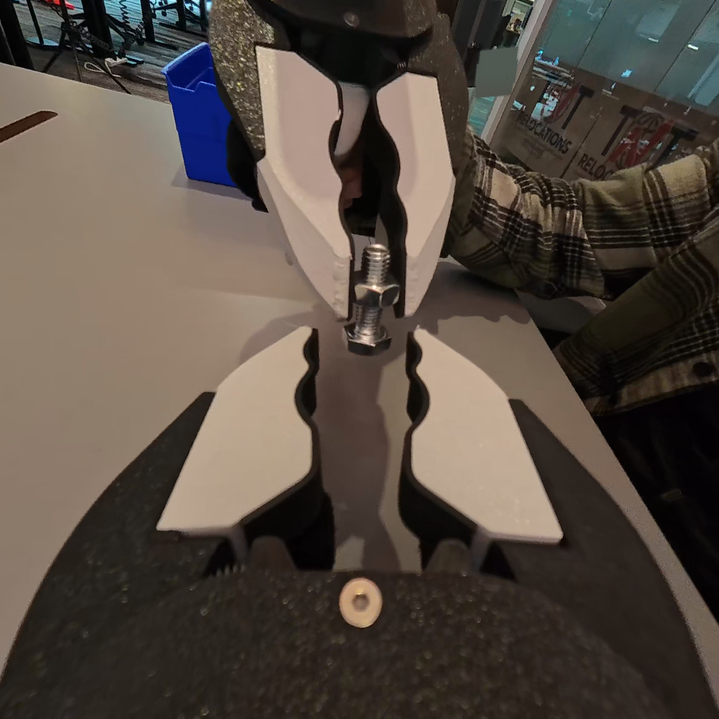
Q: Is distance camera to the surface at column 650, row 104 smaller than 1900 mm?
A: Nope
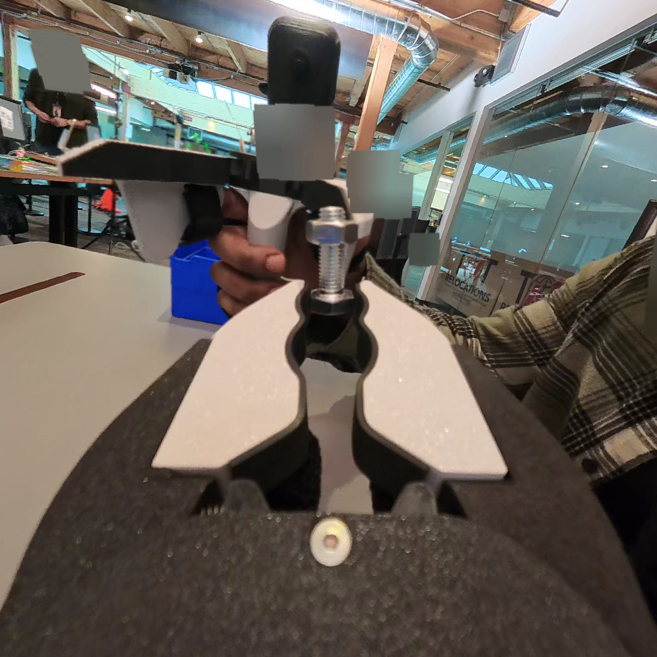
Q: Is distance camera to the surface at column 623, row 80 smaller than 1200 mm?
A: Nope
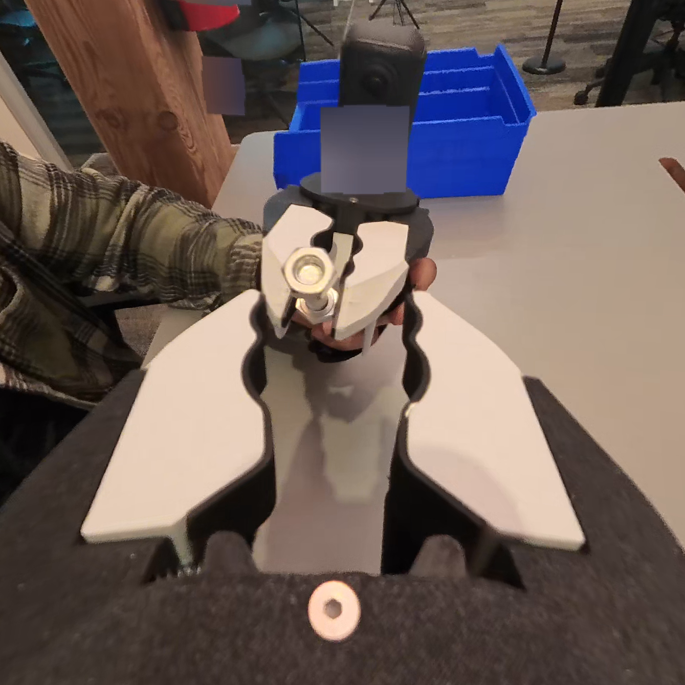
Q: Is distance camera to the surface at column 93, row 230 smaller than 710 mm?
A: Yep
